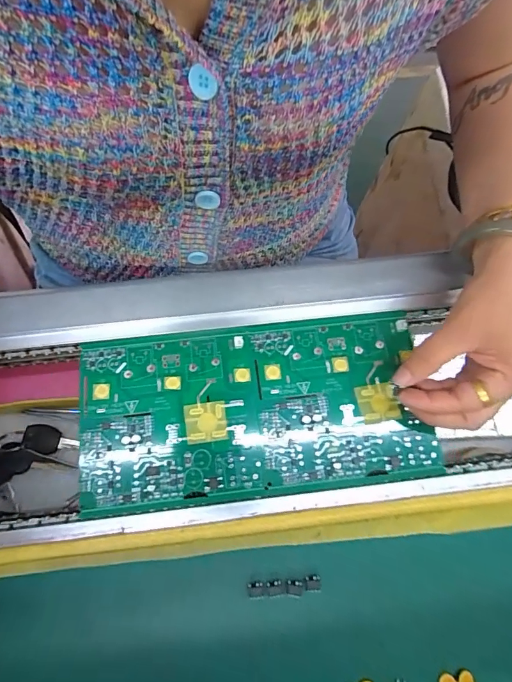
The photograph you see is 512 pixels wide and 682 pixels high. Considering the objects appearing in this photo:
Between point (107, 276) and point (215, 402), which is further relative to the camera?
point (107, 276)

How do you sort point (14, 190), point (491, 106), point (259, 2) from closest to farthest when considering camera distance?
point (259, 2) → point (14, 190) → point (491, 106)

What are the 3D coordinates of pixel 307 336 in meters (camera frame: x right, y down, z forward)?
(0.040, -0.005, 0.321)

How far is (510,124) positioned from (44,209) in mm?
354

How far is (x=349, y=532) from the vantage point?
0.884 feet

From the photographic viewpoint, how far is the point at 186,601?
0.289m

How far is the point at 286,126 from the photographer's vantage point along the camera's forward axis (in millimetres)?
219

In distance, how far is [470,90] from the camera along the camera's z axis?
0.326 metres

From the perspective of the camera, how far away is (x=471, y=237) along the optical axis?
29.3 cm

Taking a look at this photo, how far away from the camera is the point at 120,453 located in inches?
11.31

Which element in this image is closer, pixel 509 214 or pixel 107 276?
pixel 509 214

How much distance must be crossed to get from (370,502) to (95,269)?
29.6 cm

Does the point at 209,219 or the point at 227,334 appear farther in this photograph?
the point at 227,334

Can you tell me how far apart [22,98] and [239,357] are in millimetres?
212

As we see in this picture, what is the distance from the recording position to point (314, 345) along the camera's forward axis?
319 mm

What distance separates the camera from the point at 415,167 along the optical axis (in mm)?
780

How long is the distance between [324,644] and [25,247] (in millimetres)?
690

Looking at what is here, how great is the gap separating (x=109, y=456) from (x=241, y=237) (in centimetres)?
19.8

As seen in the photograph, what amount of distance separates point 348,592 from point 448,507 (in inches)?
3.44

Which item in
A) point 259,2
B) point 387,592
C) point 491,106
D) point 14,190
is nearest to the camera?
point 259,2

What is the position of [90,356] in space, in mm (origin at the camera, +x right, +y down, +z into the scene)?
(-130, 11, 303)

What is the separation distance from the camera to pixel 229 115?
0.210 metres

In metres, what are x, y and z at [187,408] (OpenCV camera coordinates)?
(-0.053, 0.050, 0.298)
